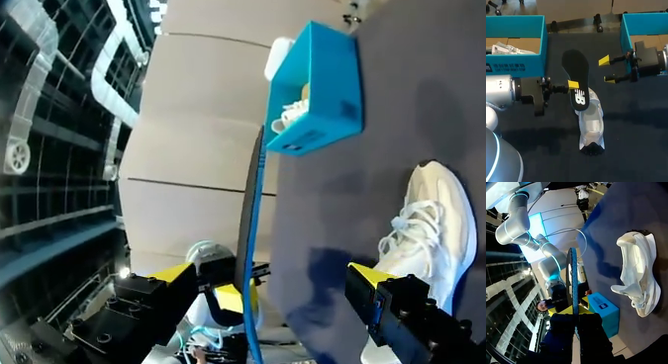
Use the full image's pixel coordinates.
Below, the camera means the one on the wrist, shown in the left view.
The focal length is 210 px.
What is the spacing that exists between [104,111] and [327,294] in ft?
21.788

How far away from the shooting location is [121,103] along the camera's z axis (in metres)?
5.020

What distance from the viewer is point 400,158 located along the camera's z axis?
0.286m

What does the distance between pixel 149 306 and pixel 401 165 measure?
0.386 m

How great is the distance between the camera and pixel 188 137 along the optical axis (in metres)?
1.748

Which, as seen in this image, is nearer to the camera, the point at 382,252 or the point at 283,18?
the point at 382,252

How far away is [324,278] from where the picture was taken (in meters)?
0.474

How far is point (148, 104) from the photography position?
5.638 ft

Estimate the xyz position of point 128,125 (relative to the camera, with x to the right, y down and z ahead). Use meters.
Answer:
(-3.624, -1.770, 5.637)

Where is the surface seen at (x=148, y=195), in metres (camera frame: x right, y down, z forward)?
(-0.809, 0.104, 1.635)

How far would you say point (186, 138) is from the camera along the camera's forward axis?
1739mm

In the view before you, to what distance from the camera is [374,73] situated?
35.9cm

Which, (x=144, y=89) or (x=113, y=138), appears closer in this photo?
(x=144, y=89)

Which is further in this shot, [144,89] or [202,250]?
[144,89]

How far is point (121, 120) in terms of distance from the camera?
529.3cm

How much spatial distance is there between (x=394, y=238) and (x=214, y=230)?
1.738 metres

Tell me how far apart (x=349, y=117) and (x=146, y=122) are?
1776mm
